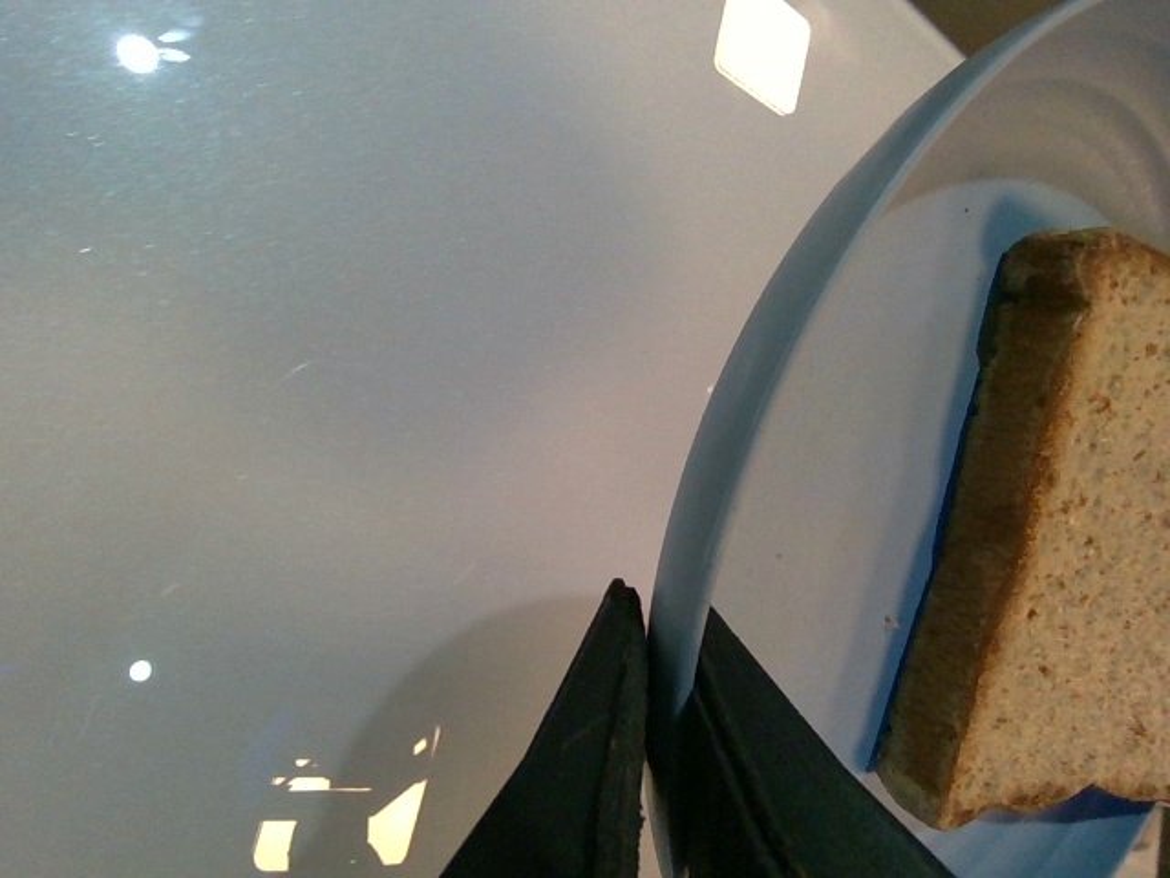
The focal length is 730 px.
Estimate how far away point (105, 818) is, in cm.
24.3
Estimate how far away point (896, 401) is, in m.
0.126
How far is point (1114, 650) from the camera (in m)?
0.148
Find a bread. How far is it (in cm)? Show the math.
Position in the image: (1030, 703)
Endpoints: (1023, 240), (1023, 809)
Span in pixels = 809 − 240 = 569 px
Real span ≈ 11.5 cm
Depth = focal length × real span ÷ span in pixels = 730 × 11.5 ÷ 569 = 14.8 cm
